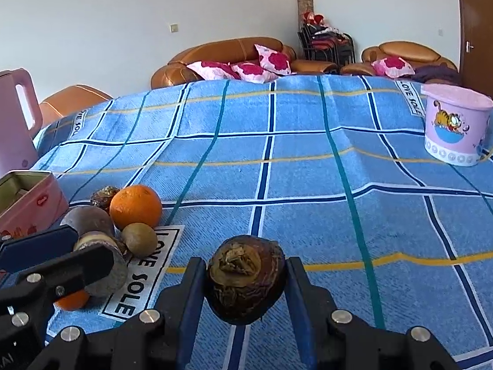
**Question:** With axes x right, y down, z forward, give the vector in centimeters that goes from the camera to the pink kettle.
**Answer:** (-43.4, -7.7, 38.5)

